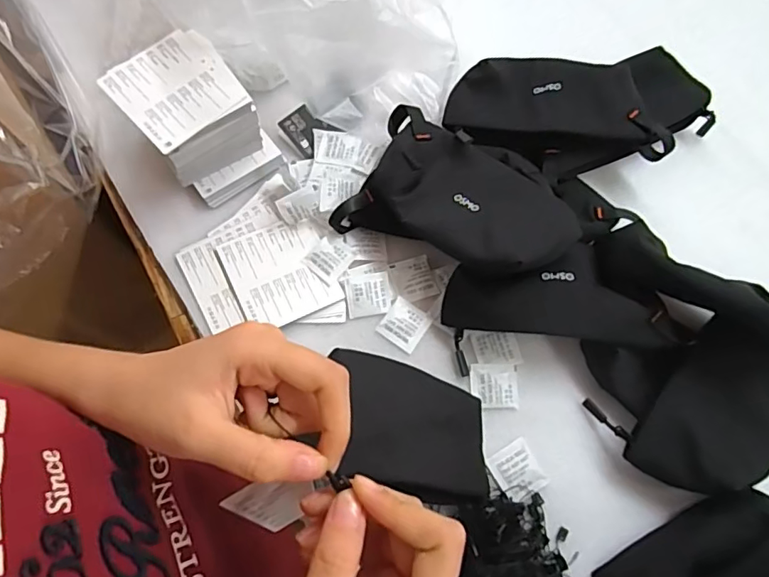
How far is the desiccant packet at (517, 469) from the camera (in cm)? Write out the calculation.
Edges: (502, 448), (530, 495)
True size ≈ 4.6 cm
Size in pixels = sqrt((530 - 502)^2 + (495 - 448)^2) = 55 px
Focal length ≈ 520 px
Distance from the camera = focal length * true size / size in pixels = 520 * 4.6 / 55 = 43.5 cm
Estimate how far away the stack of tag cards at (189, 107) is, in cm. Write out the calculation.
Edges: (143, 50), (230, 163)
True size ≈ 13.8 cm
Size in pixels = sqrt((230 - 143)^2 + (163 - 50)^2) = 143 px
Distance from the camera = focal length * true size / size in pixels = 520 * 13.8 / 143 = 50.2 cm
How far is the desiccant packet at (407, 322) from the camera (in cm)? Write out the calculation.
Edges: (417, 307), (392, 343)
True size ≈ 4.1 cm
Size in pixels = sqrt((417 - 392)^2 + (343 - 307)^2) = 44 px
Distance from the camera = focal length * true size / size in pixels = 520 * 4.1 / 44 = 48.5 cm
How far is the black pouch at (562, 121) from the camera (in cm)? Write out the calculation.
Edges: (442, 123), (709, 104)
True size ≈ 27.5 cm
Size in pixels = sqrt((709 - 442)^2 + (123 - 104)^2) = 268 px
Distance from the camera = focal length * true size / size in pixels = 520 * 27.5 / 268 = 53.4 cm
